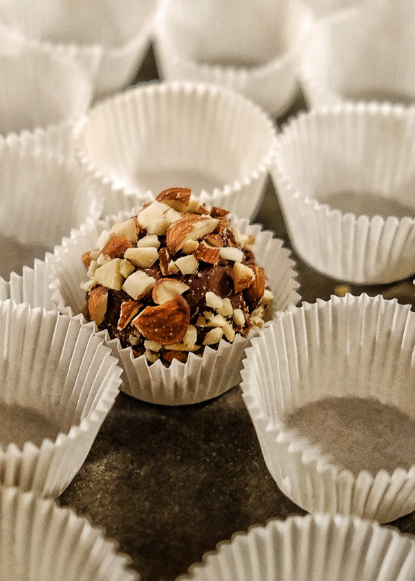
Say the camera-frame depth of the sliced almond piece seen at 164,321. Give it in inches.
Somewhere near 6.9 inches.
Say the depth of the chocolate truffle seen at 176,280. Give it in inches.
Somewhere near 7.0 inches.
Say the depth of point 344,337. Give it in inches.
Somewhere near 7.5 inches.
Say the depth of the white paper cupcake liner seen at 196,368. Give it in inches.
Somewhere near 7.0 inches.
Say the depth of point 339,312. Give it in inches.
Somewhere near 7.4 inches.
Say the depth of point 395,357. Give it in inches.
Somewhere near 7.5 inches.
